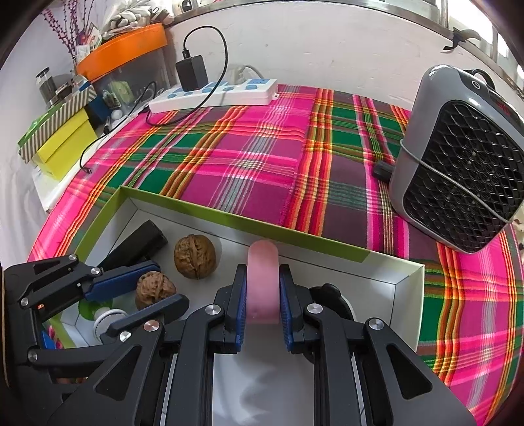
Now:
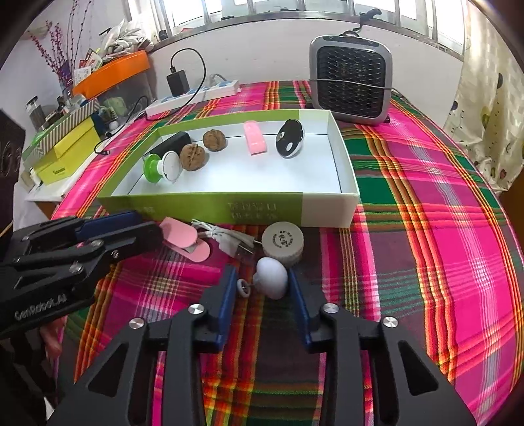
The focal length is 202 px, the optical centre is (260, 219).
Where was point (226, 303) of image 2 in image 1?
on the gripper
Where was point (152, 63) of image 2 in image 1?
[171, 39]
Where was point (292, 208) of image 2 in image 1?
out of view
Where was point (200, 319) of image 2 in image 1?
on the gripper
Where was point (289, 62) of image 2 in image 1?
[352, 66]
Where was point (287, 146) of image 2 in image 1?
hidden
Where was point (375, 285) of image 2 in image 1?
out of view
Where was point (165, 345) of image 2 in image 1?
on the gripper
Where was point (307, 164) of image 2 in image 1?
hidden
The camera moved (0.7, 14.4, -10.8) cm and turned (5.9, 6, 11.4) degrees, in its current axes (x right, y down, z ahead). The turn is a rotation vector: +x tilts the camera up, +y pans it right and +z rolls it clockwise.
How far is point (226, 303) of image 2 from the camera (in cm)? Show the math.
In image 1: it moves with the camera, so can't triangulate
Estimated depth ≈ 8.3 cm
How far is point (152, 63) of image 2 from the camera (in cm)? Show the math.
In image 1: (171, 39)
Lens distortion: too large to triangulate
Estimated depth ≈ 45.9 cm
